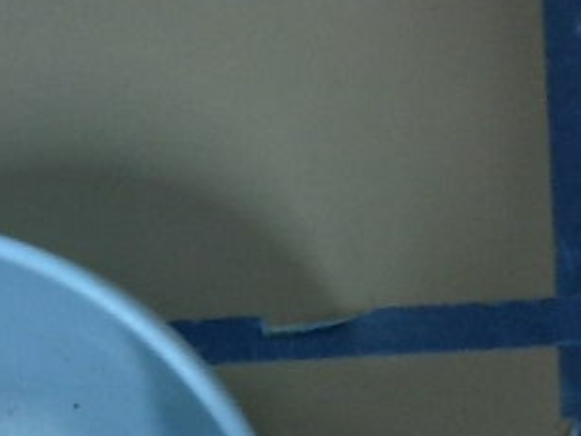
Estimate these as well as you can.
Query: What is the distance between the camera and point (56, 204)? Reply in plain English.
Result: About 18.4 cm from the camera.
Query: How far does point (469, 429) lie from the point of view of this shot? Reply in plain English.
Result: I'd say 18.4 cm.
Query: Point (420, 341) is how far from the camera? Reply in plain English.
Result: Depth: 18.4 cm.
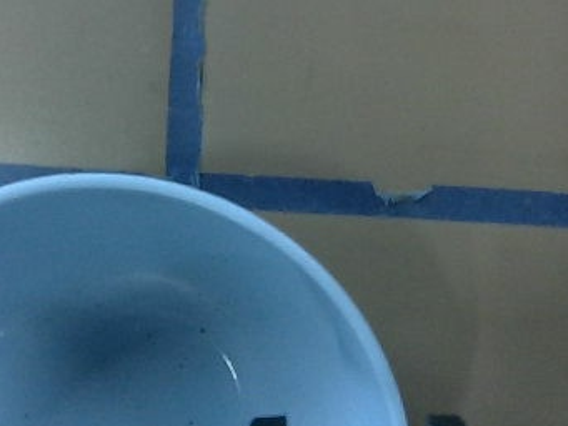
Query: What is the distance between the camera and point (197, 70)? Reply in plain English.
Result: About 21.6 cm from the camera.
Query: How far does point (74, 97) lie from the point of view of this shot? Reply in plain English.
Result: I'd say 21.7 cm.
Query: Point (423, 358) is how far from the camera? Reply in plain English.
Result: Depth: 22.0 cm.
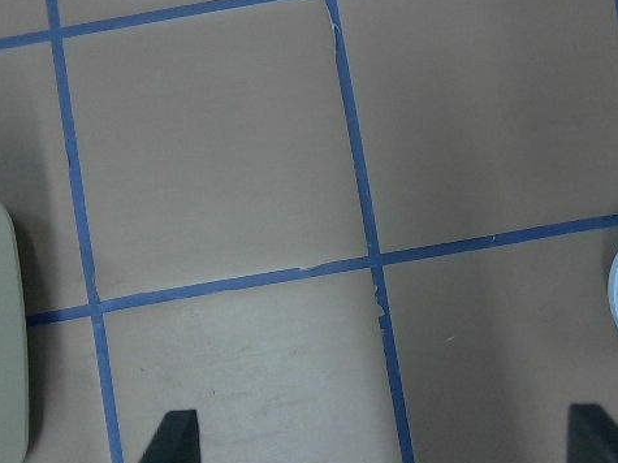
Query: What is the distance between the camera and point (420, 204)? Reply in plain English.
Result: About 50.5 cm from the camera.
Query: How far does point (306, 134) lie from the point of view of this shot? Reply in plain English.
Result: I'd say 51.1 cm.
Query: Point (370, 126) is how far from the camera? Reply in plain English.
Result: Depth: 50.8 cm.
